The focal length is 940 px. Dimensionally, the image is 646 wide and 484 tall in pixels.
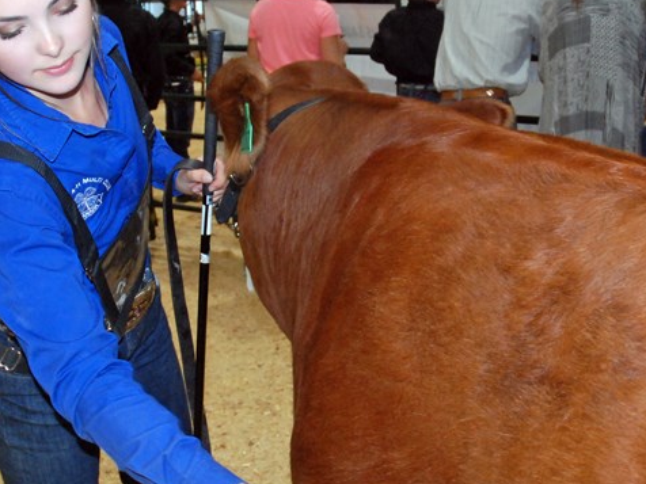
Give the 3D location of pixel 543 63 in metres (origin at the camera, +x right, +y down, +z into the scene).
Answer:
(0.96, -0.78, 4.08)

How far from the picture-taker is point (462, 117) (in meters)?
1.81

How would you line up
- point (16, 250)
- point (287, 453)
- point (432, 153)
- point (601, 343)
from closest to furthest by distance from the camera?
point (601, 343) → point (16, 250) → point (432, 153) → point (287, 453)

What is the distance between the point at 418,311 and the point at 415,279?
0.06 metres

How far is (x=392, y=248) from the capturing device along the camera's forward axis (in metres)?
1.52

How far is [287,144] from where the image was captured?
2105 millimetres

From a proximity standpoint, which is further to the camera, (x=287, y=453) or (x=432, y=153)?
(x=287, y=453)

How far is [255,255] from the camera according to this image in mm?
2214

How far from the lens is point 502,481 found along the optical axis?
3.97 feet

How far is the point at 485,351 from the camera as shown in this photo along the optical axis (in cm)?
127

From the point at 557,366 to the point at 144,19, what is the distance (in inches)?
190

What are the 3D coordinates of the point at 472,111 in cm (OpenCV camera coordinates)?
(33, -29, 208)

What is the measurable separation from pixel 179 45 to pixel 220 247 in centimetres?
158

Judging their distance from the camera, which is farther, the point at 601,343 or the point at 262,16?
the point at 262,16

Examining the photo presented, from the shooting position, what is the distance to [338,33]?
201 inches

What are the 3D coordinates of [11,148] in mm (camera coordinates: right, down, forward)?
(-465, -140, 1423)

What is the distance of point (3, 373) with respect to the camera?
1679 mm

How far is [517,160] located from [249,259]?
950mm

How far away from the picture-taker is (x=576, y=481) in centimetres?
112

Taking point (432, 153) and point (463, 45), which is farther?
point (463, 45)

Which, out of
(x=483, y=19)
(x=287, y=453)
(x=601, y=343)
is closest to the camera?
(x=601, y=343)

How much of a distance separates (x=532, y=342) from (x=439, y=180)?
1.36ft

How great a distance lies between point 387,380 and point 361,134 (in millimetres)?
652
